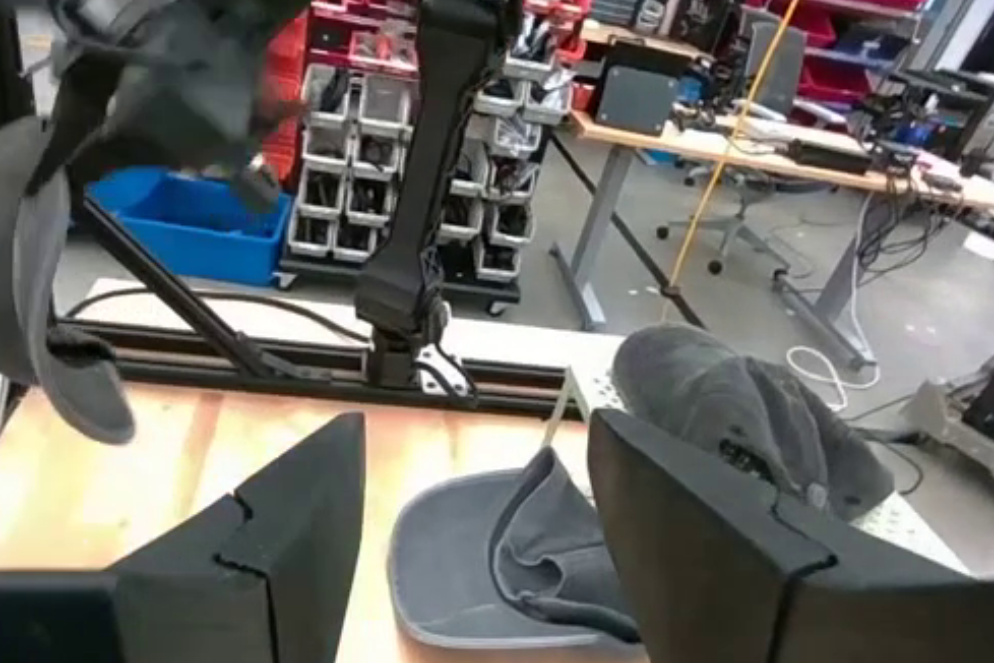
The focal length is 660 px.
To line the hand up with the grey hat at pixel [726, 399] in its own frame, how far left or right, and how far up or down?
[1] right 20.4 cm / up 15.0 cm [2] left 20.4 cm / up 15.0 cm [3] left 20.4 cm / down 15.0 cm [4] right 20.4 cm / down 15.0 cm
[4]

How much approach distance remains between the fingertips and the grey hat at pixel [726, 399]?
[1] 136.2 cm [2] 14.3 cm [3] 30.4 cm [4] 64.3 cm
[3]

